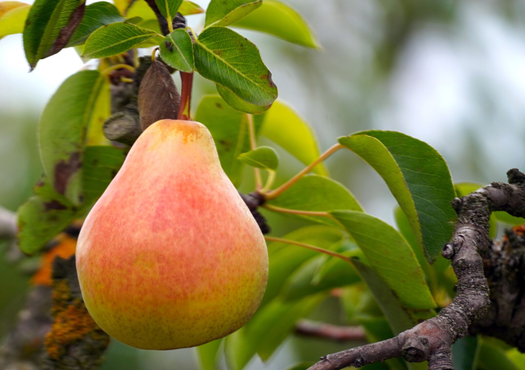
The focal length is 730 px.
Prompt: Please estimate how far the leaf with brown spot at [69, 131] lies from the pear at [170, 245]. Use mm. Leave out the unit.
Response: 115

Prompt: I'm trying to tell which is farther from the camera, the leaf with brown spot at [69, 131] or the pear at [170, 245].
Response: leaf with brown spot

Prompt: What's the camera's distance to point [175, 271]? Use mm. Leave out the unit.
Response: 249

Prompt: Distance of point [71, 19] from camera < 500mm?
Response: Yes.

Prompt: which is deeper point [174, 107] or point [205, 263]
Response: point [174, 107]

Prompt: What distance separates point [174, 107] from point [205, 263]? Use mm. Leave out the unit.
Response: 75

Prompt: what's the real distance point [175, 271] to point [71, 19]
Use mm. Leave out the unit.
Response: 104

